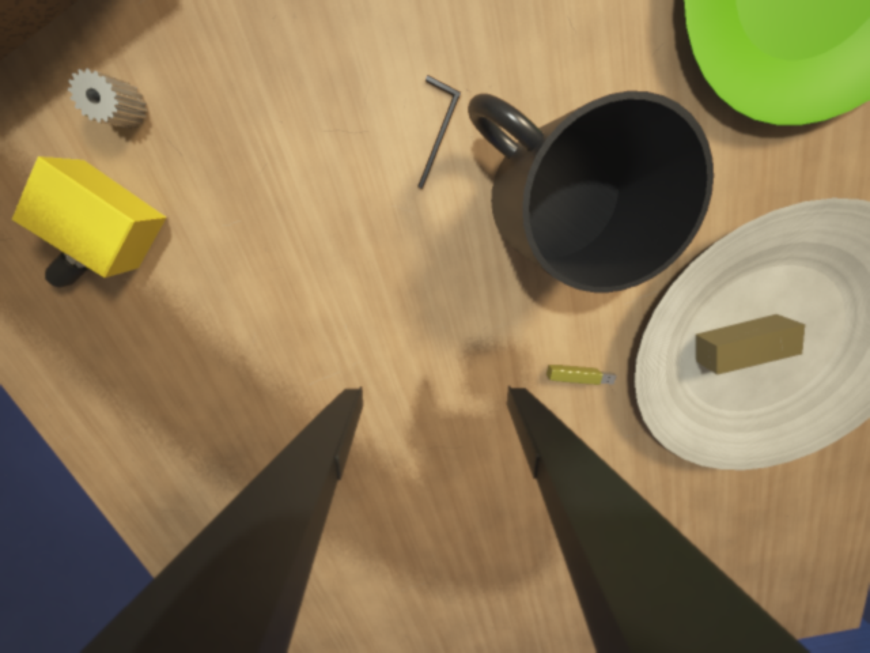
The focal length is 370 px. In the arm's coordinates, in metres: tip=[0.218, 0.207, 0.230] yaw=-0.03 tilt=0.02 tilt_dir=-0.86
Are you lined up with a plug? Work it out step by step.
Plug: pixel (579, 374)
Spot straight below the gripper: (429, 283)
Error right in the picture ≈ 0.117 m
Error up in the picture ≈ -0.070 m
Picture right, in the arm's axes = (cos(yaw), sin(yaw)) = (cos(-0.03), sin(-0.03)) = (1.000, -0.030)
Picture up, in the arm's axes = (-sin(yaw), cos(yaw)) = (0.030, 1.000)
Move = error right × picture right + error up × picture up = 0.117 × (1.000, -0.030) + (-0.070) × (0.030, 1.000) = (0.115, -0.074) m
Goal = tip + move = (0.218, 0.207) + (0.115, -0.074) = (0.333, 0.133) m
Length of the move = √(0.115² + (-0.074)²) = 0.137 m
Lined up (within 0.02 m)? 0.137 ≥ 0.02, so no
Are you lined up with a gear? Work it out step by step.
Gear: pixel (108, 99)
Spot straight below the gripper: (429, 283)
Error right in the picture ≈ -0.177 m
Error up in the picture ≈ 0.110 m
Picture right, in the arm's axes = (cos(yaw), sin(yaw)) = (cos(-0.03), sin(-0.03)) = (1.000, -0.030)
Picture up, in the arm's axes = (-sin(yaw), cos(yaw)) = (0.030, 1.000)
Move = error right × picture right + error up × picture up = -0.177 × (1.000, -0.030) + 0.110 × (0.030, 1.000) = (-0.174, 0.115) m
Goal = tip + move = (0.218, 0.207) + (-0.174, 0.115) = (0.044, 0.322) m
Length of the move = √((-0.174)² + 0.115²) = 0.209 m
Lined up (within 0.02 m)? 0.209 ≥ 0.02, so no
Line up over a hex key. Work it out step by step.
Hex key: pixel (443, 127)
Spot straight below the gripper: (429, 283)
Error right in the picture ≈ 0.009 m
Error up in the picture ≈ 0.101 m
Picture right, in the arm's axes = (cos(yaw), sin(yaw)) = (cos(-0.03), sin(-0.03)) = (1.000, -0.030)
Picture up, in the arm's axes = (-sin(yaw), cos(yaw)) = (0.030, 1.000)
Move = error right × picture right + error up × picture up = 0.009 × (1.000, -0.030) + 0.101 × (0.030, 1.000) = (0.012, 0.101) m
Goal = tip + move = (0.218, 0.207) + (0.012, 0.101) = (0.230, 0.308) m
Length of the move = √(0.012² + 0.101²) = 0.102 m
Lined up before moving (within 0.02 m)? 0.102 ≥ 0.02, so no
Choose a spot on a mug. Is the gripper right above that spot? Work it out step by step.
Mug: pixel (600, 187)
Spot straight below the gripper: (429, 283)
Error right in the picture ≈ 0.114 m
Error up in the picture ≈ 0.067 m
Picture right, in the arm's axes = (cos(yaw), sin(yaw)) = (cos(-0.03), sin(-0.03)) = (1.000, -0.030)
Picture up, in the arm's axes = (-sin(yaw), cos(yaw)) = (0.030, 1.000)
Move = error right × picture right + error up × picture up = 0.114 × (1.000, -0.030) + 0.067 × (0.030, 1.000) = (0.116, 0.064) m
Goal = tip + move = (0.218, 0.207) + (0.116, 0.064) = (0.334, 0.271) m
Length of the move = √(0.116² + 0.064²) = 0.132 m
Lined up (within 0.02 m)? 0.132 ≥ 0.02, so no
